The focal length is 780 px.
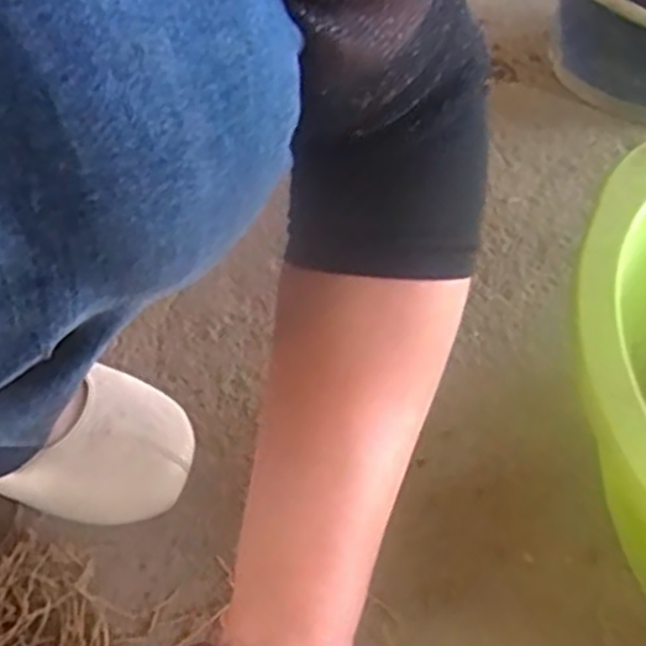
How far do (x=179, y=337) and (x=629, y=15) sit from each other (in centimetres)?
49.6

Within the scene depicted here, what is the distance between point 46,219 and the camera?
0.169 metres

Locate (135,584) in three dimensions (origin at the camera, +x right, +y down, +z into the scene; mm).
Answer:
(-102, 144, 452)

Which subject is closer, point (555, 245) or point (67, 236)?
point (67, 236)

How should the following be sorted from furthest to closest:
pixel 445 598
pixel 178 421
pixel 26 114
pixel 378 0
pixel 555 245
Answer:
1. pixel 555 245
2. pixel 178 421
3. pixel 445 598
4. pixel 378 0
5. pixel 26 114

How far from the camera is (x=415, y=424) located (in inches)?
12.04

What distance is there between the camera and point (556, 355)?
55.9cm

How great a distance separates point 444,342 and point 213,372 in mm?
271

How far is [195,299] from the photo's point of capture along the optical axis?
1.941ft

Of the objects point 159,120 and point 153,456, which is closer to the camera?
point 159,120

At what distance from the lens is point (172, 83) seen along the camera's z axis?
16.0 cm

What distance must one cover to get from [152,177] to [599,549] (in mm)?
392

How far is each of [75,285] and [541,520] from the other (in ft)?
1.189

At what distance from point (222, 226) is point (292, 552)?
148mm

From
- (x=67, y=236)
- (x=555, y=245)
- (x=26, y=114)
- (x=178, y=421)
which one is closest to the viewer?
(x=26, y=114)

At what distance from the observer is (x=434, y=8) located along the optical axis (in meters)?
0.221

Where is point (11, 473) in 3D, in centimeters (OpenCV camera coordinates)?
(-17.1, 8.3, 45.6)

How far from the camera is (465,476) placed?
19.42 inches

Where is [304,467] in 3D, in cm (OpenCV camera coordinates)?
(-0.6, 5.3, 29.5)

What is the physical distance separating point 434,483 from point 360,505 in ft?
0.696

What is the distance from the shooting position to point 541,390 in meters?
0.541

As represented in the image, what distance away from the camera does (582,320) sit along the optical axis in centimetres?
35.3

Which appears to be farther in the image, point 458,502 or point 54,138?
point 458,502
